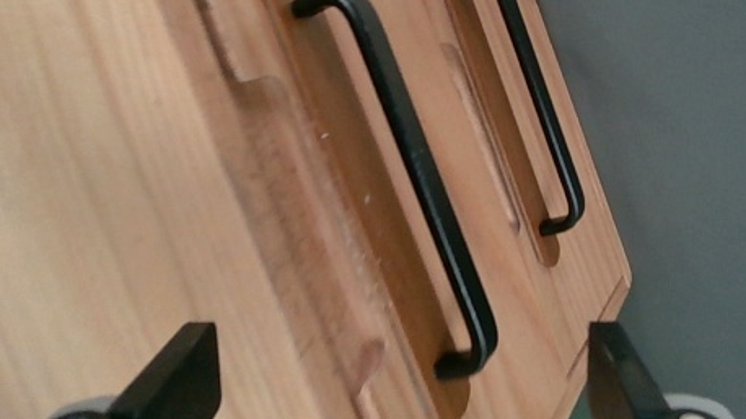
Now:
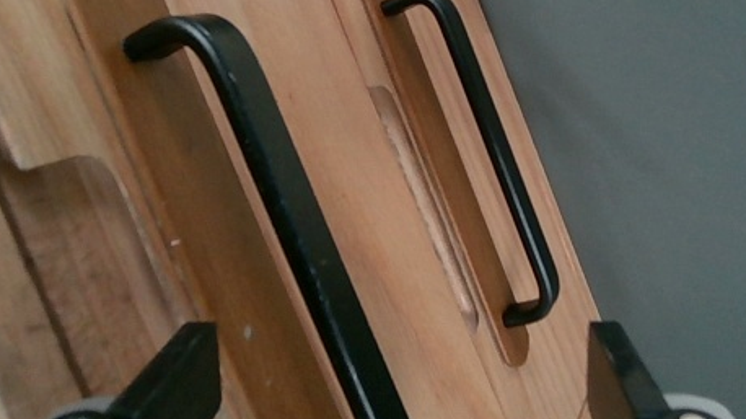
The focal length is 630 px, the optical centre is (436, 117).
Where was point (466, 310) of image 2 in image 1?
[510, 220]
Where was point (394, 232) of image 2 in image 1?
[458, 152]
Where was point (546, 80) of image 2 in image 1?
[582, 45]
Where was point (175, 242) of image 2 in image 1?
[324, 135]
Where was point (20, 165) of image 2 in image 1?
[240, 79]
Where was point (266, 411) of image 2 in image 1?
[379, 250]
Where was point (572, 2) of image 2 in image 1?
out of view
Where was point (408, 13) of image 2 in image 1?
out of view
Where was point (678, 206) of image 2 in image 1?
[691, 152]
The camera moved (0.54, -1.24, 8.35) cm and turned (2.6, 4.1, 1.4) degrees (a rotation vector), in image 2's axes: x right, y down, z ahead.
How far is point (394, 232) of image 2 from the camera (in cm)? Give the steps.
Match in image 1: (458, 152)
Lens distortion: small
Without the rotation = (458, 152) rotated by (-2.6, -4.1, -1.4) degrees = (414, 181)
Parallax in y = 181 - 232 = -51 px
Pixels from centre = 181 - 117 = 64 px
Depth = (focal length · move down - pixels from centre · move ahead) / parallax = (630 · (-1.24) - 64 · 8.35) / (-51) = (-781.2 - 534.4) / (-51) = -1315.6 / (-51) = 25.8 cm
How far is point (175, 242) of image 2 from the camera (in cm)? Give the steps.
Match in image 1: (324, 135)
Lens distortion: small
Without the rotation = (324, 135) rotated by (-2.6, -4.1, -1.4) degrees = (277, 168)
Parallax in x = 277 - 175 = 102 px
Pixels from centre = 277 - 436 = -159 px
Depth = (focal length · move right - pixels from centre · move ahead) / parallax = (630 · 0.54 - (-159) · 8.35) / 102 = (340.2 - (-1327.65)) / 102 = 1667.85 / 102 = 16.4 cm
